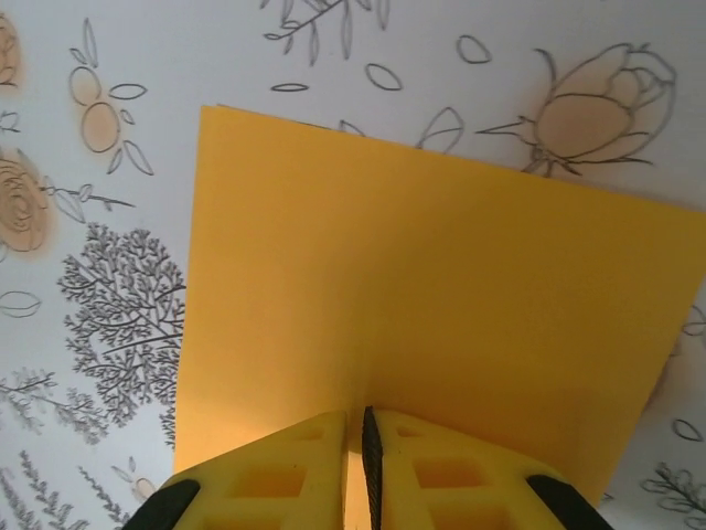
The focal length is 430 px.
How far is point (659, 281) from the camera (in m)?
0.067
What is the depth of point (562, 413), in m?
0.076
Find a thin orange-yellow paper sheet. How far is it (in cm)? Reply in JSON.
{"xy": [505, 306], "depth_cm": 7.6}
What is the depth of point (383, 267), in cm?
8.3
